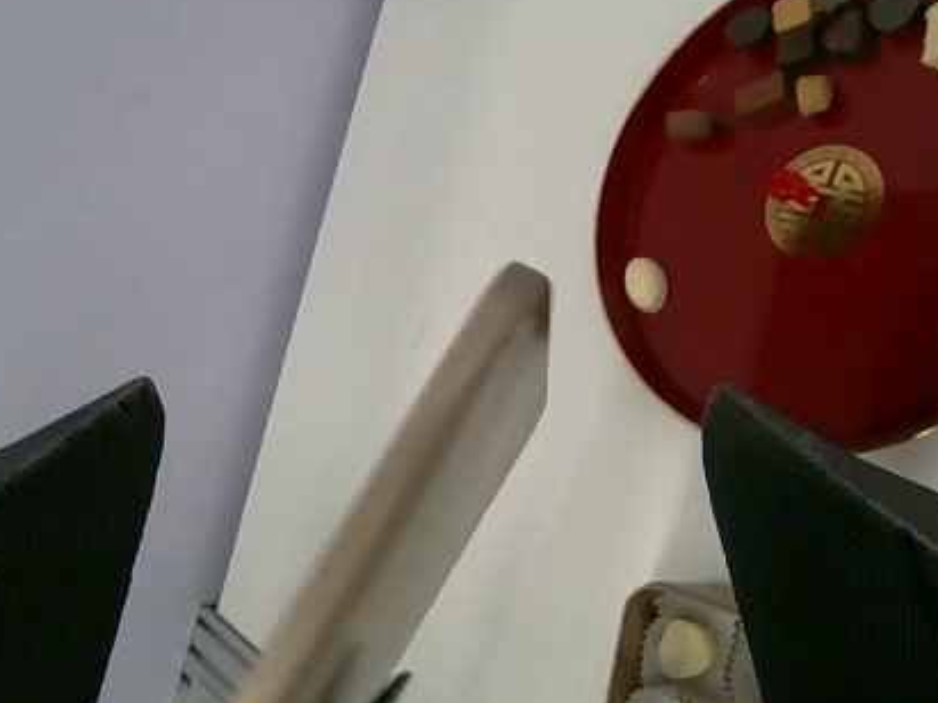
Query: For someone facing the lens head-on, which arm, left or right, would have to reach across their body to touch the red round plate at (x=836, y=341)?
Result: Right
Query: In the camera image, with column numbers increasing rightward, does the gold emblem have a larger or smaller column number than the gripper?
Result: Larger
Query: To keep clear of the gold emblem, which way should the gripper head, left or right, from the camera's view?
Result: Left
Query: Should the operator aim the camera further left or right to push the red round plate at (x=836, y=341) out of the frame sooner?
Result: Left
